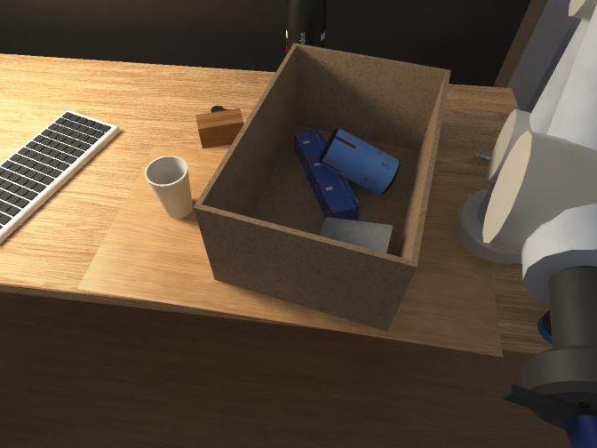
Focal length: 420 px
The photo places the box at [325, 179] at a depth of 0.690 m.
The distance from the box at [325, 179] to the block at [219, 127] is 0.228 m.
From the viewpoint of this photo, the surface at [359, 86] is 0.724 m away.
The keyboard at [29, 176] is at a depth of 0.721 m.
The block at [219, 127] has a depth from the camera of 0.764 m.
